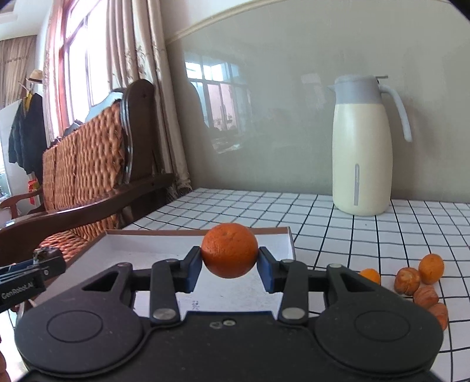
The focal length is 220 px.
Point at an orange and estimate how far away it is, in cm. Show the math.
Position in the image: (229, 247)
Opposite edges: (201, 250), (258, 250)
Apparent span = 258 − 201 = 57 px
Actual span ≈ 3.2 cm
Depth = focal length × actual span ÷ apparent span = 220 × 3.2 ÷ 57 = 12.4 cm
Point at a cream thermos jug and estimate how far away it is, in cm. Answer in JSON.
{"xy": [363, 161], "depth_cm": 33.6}
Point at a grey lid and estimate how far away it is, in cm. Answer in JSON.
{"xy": [351, 88], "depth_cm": 31.2}
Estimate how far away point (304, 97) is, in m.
0.478
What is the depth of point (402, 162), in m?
0.394
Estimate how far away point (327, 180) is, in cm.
51.5
